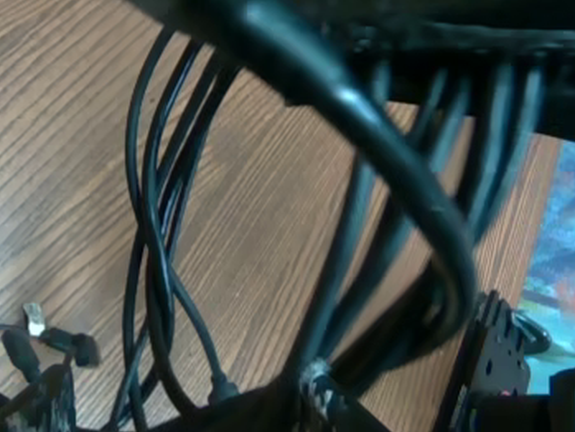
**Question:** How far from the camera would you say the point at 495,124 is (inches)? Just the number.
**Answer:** 3.7

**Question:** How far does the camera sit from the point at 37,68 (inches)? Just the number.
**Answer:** 14.5

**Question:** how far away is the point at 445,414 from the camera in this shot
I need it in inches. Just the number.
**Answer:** 20.1

